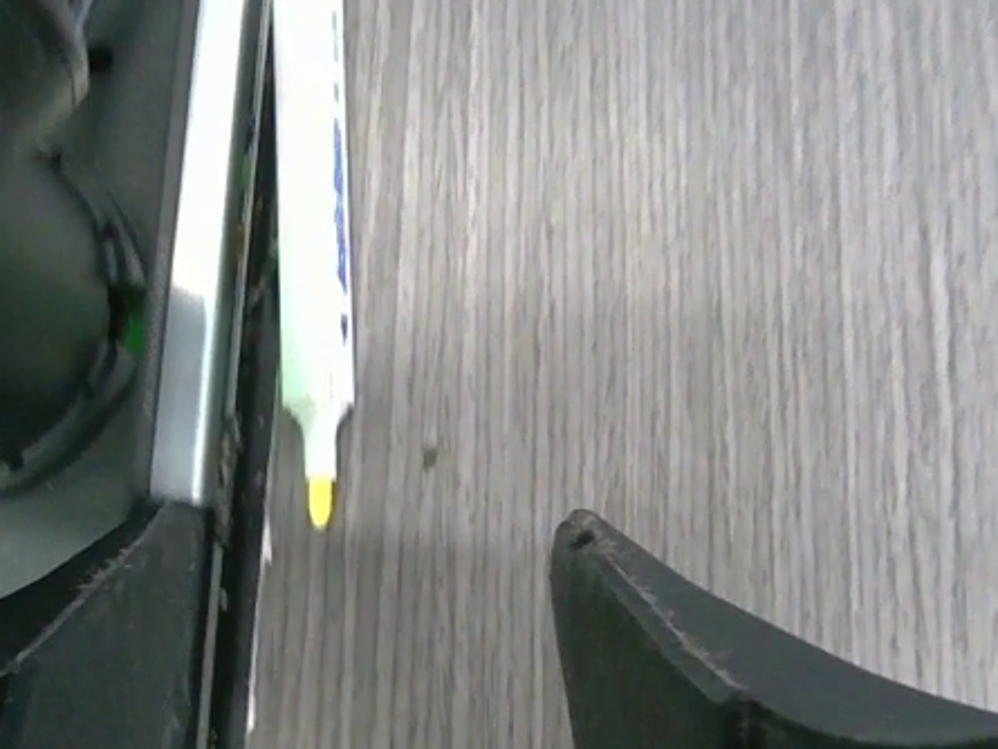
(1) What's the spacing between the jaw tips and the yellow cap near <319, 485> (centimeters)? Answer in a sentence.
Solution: The gap between the jaw tips and the yellow cap near <319, 485> is about 2.5 cm.
